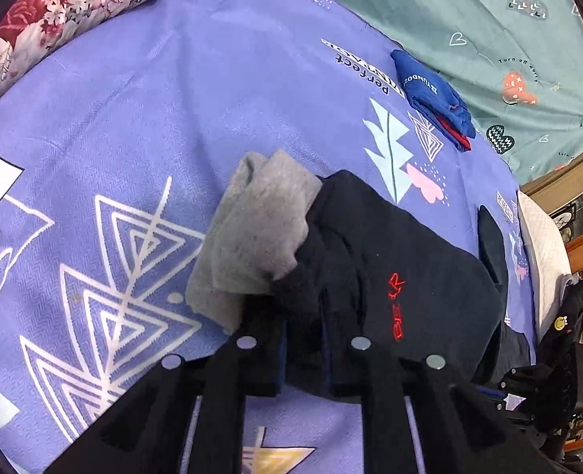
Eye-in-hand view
[request] quick check: the purple patterned bedsheet at pixel (141, 99) or the point at (312, 266) closer to cam?
[reply] Closer: the point at (312, 266)
[request] Estimate the camera's range to the point at (275, 188). [millimeters] No need to be exact.
[reply] About 122 millimetres from the camera.
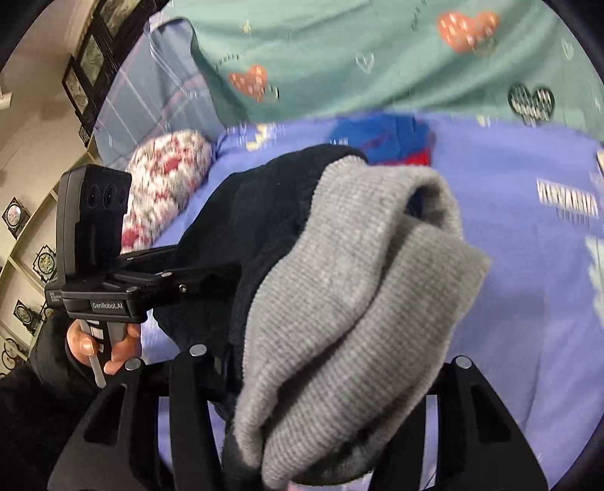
[request] quick check: the point at (366, 101) or the floral pillow at pixel (166, 178) closer to cam?
[reply] Closer: the point at (366, 101)
[request] Estimate the camera's range to the point at (178, 153). [millimeters] No need to be exact.
[reply] About 641 millimetres from the camera.
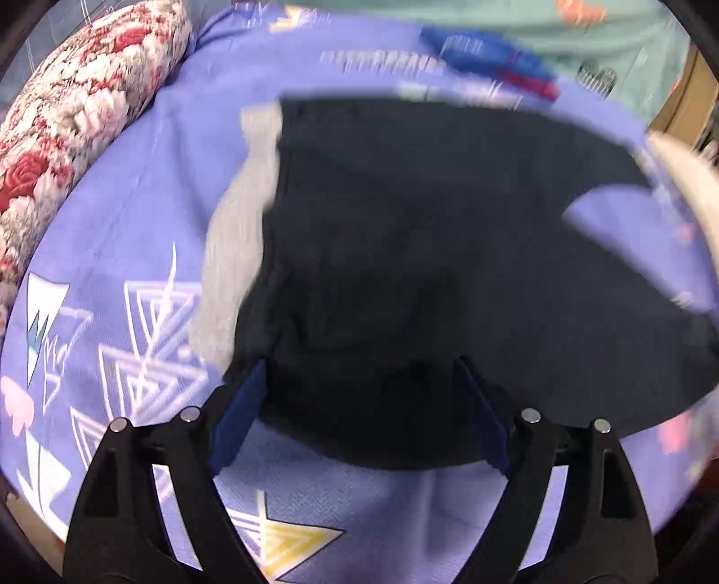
[request] quick check: the point at (506, 130) or the point at (221, 346) closer to cam?
[reply] Closer: the point at (221, 346)
[request] Estimate the camera's range to the point at (343, 501). [millimeters] No need to be exact.
[reply] About 92 millimetres from the camera.
